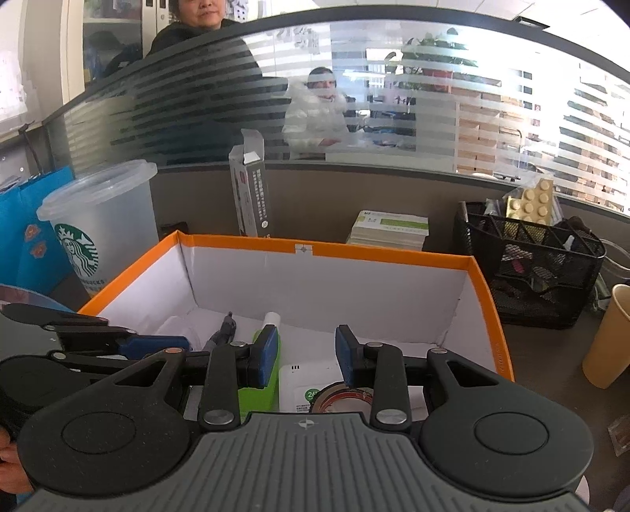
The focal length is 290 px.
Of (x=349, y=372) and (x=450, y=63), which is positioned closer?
(x=349, y=372)

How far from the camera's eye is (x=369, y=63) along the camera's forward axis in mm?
293

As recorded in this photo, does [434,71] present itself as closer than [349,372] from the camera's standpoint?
No

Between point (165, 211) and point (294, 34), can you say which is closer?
point (294, 34)

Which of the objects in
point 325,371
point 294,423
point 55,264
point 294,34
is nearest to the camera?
point 294,423

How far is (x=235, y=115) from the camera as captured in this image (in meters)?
0.390

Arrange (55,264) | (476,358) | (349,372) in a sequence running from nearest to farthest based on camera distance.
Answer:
(349,372) → (476,358) → (55,264)

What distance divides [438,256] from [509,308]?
0.509ft

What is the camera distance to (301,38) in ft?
0.986

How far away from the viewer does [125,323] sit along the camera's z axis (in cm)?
22.6

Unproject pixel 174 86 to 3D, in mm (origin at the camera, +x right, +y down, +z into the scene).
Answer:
(-214, -291, 391)

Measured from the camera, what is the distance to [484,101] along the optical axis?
26.5 centimetres

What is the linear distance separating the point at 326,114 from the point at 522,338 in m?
0.364

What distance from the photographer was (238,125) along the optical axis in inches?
15.59

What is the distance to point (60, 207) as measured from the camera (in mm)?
212

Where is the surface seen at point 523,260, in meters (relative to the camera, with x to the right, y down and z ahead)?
(0.229, -0.001, 0.244)

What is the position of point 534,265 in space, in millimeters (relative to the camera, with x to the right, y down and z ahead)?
(244, 4, 240)

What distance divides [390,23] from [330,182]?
0.232 meters

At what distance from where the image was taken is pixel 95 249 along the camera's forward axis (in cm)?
25.4

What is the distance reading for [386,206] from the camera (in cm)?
37.4

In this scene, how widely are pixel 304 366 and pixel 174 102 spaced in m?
0.452

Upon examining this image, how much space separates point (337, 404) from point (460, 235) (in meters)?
0.230

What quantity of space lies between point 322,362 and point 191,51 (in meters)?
0.470
